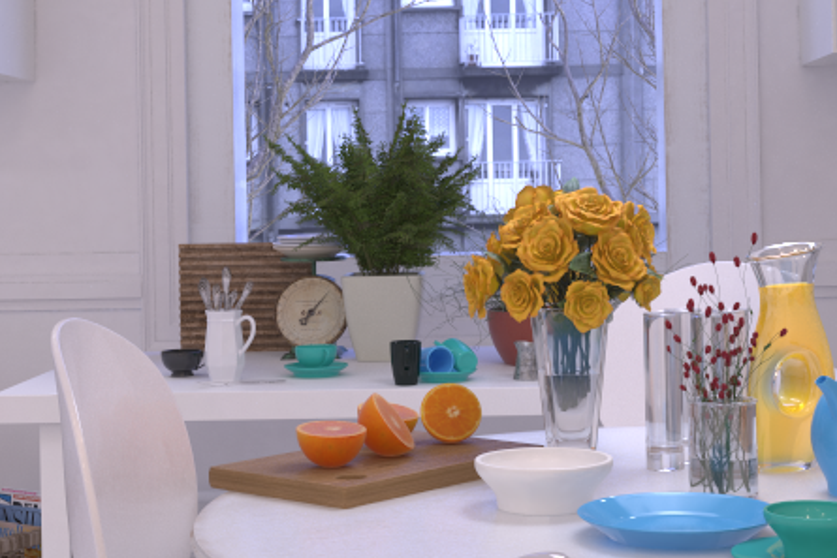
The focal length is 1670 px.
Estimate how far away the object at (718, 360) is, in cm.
178.9
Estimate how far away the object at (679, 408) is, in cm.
200.8
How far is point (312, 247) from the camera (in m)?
3.50
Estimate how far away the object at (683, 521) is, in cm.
161.5
